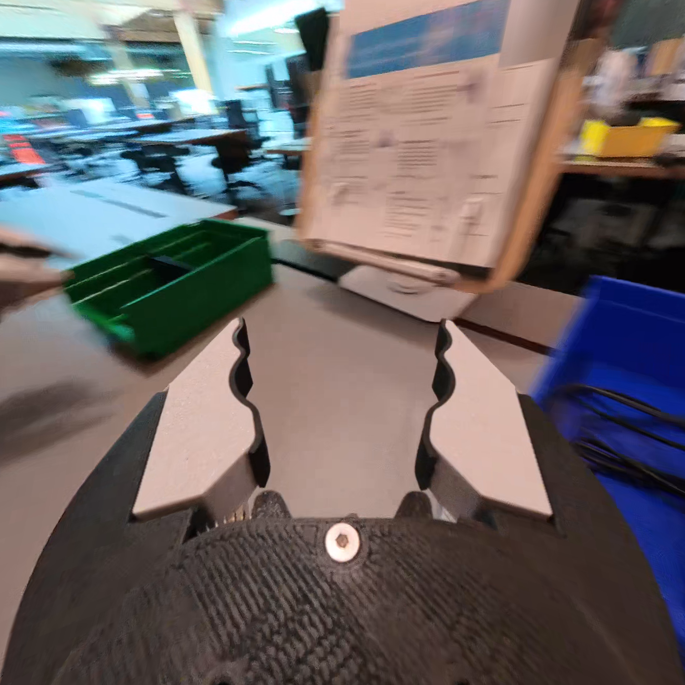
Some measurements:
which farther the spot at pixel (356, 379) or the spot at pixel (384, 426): the spot at pixel (356, 379)
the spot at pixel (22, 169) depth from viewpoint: 206 cm
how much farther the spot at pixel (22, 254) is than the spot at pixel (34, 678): 26 cm
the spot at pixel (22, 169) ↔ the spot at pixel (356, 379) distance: 314 cm
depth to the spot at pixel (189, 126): 408 cm
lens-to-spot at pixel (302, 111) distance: 355 cm
